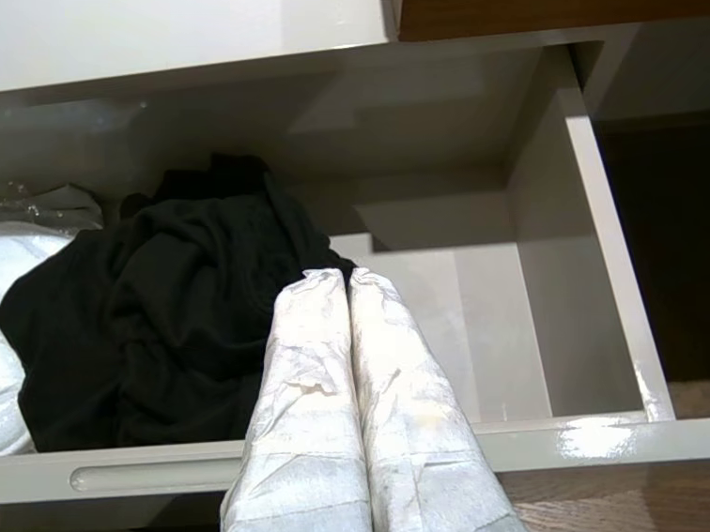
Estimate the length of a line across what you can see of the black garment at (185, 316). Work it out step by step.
True size ≈ 25.6 cm
Endpoints: (31, 433), (310, 223)
Size in pixels = √((310 − 31)² + (433 − 223)²) = 349 px
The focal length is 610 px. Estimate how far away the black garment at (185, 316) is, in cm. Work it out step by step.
Distance = focal length × true size ÷ size in pixels = 610 × 25.6 ÷ 349 = 44.7 cm
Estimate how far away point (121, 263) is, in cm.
43.9
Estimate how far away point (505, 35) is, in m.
0.369
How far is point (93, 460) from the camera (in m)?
0.298
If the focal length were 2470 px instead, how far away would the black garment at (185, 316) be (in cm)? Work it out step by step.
Distance = focal length × true size ÷ size in pixels = 2470 × 25.6 ÷ 349 = 181.2 cm
